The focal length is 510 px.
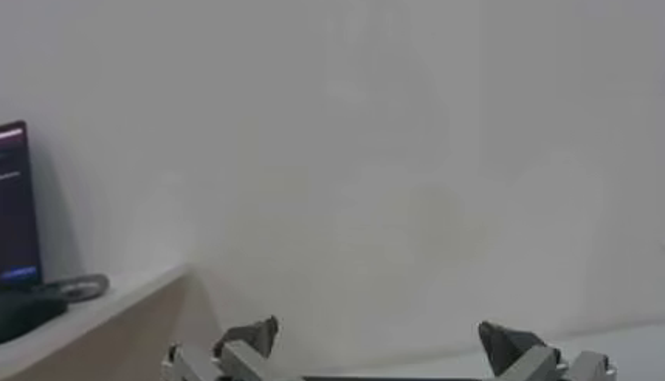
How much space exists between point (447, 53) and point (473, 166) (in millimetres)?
145

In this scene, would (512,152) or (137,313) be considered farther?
(137,313)

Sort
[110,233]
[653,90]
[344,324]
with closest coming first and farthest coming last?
[653,90], [344,324], [110,233]

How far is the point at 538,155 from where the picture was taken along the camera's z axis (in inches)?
24.73

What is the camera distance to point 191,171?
0.735 m

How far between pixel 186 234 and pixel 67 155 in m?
0.218

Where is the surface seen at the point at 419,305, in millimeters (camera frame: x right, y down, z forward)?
(118, 155, 679)

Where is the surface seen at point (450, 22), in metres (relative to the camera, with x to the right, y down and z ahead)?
(0.147, -0.208, 0.636)

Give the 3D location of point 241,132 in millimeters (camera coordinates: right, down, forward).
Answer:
(-124, -79, 712)

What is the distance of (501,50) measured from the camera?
24.67 inches

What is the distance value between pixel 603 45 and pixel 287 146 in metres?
0.414

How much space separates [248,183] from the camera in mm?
718

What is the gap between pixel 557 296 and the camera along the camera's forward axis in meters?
0.638

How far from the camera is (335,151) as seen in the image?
685mm

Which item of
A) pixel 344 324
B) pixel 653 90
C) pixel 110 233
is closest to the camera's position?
pixel 653 90

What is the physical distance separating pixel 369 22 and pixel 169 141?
1.059ft

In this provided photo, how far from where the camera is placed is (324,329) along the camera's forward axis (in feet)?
2.344

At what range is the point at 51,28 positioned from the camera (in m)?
0.764

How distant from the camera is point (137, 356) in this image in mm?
792

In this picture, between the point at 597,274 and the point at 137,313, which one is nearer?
the point at 597,274

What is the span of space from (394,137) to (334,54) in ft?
0.434

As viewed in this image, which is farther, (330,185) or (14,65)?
(14,65)

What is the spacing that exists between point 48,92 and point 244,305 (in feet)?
1.395
